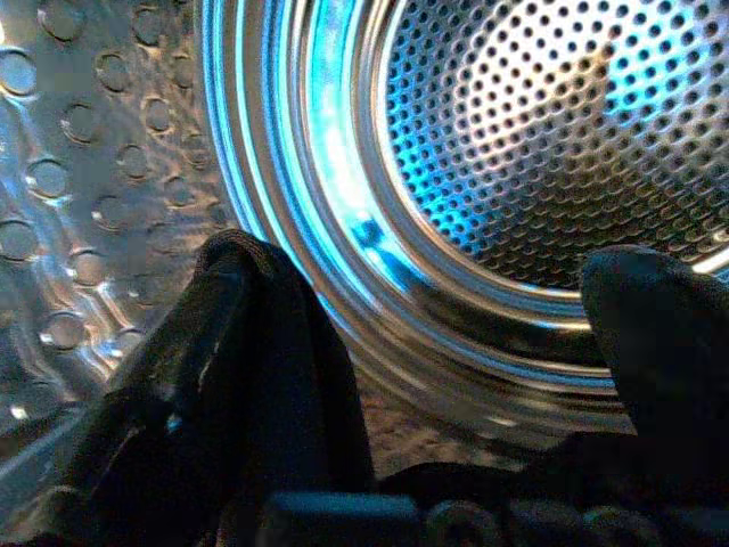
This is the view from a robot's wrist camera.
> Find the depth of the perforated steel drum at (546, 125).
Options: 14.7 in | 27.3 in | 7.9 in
14.7 in
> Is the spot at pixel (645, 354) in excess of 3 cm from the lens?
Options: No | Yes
Yes
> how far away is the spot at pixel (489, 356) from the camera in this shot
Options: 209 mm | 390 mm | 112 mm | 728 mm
390 mm
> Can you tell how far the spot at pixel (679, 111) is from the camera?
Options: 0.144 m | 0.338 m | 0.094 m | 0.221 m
0.338 m
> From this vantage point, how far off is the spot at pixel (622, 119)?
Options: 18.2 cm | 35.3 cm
35.3 cm
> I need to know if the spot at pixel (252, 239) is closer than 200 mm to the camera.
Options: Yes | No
Yes
